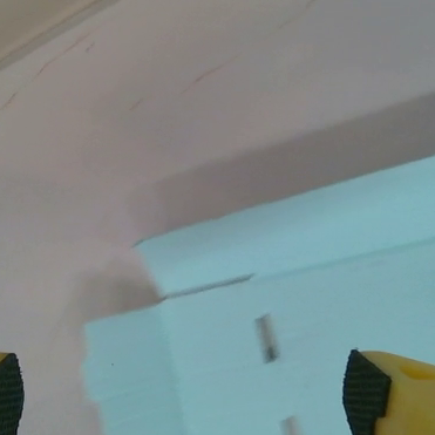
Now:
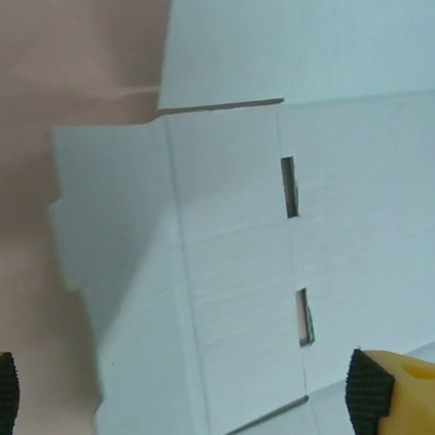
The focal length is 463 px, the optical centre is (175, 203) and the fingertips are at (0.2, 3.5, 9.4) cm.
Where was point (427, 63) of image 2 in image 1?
[391, 225]
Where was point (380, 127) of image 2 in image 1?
[360, 282]
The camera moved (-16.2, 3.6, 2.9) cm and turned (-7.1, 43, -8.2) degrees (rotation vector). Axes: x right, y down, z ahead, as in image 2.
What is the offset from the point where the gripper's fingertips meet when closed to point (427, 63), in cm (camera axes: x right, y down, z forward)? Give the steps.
Same point in image 1: (391, 225)
Lens distortion: small
Corrected for the turn = (391, 225) rotated by (7.1, -43, 8.2) degrees = (25, 169)
Disparity in x = 25 - 427 = -402 px
Pixels from centre = 25 - 175 = -150 px
Depth = (focal length * move right - pixels from centre * move ahead) / disparity = (463 * (-16.2) - (-150) * 2.9) / (-402) = (-7500.6 - (-435)) / (-402) = -7065.6 / (-402) = 17.6 cm
Right of the camera = (x - centre x) * depth / focal length = (427 - 175) * 17.6 / 463 = 9.6 cm
Down from the camera = (y - centre y) * depth / focal length = (63 - 203) * 17.6 / 463 = -5.3 cm
Offset = (right, down, depth) - fingertips = (9.6, -5.3, 17.6) - (0.2, 3.5, 9.4) = (9.4, -8.8, 8.2) cm
Between the fingers? no
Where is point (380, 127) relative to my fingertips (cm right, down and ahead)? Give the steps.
Same point in image 1: (360, 282)
Lens distortion: small
Corrected for the turn = (360, 282) rotated by (7.1, -43, 8.2) degrees = (-13, 221)
Disparity in x = -13 - 380 = -393 px
Pixels from centre = -13 - 175 = -188 px
Depth = (focal length * move right - pixels from centre * move ahead) / disparity = (463 * (-16.2) - (-188) * 2.9) / (-393) = (-7500.6 - (-545.2)) / (-393) = -6955.4 / (-393) = 17.7 cm
Right of the camera = (x - centre x) * depth / focal length = (380 - 175) * 17.7 / 463 = 7.8 cm
Down from the camera = (y - centre y) * depth / focal length = (127 - 203) * 17.7 / 463 = -2.9 cm
Offset = (right, down, depth) - fingertips = (7.8, -2.9, 17.7) - (0.2, 3.5, 9.4) = (7.6, -6.4, 8.3) cm
Between the fingers? no
